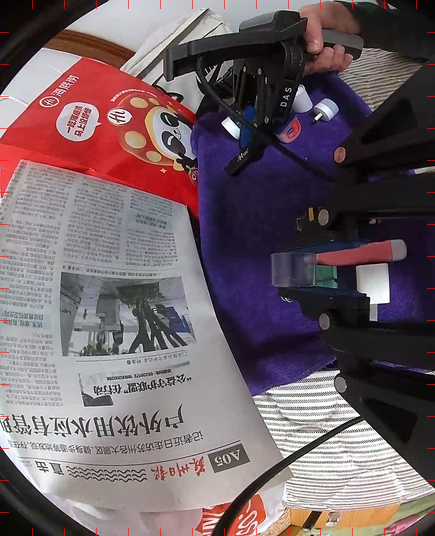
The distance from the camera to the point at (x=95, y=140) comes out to 6 inches.
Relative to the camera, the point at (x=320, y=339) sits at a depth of 6 inches.
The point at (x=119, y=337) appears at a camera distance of 5 inches.
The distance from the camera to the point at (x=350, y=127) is 6 inches.
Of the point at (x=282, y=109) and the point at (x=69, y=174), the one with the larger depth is the point at (x=282, y=109).
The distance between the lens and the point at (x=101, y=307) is 5 inches.
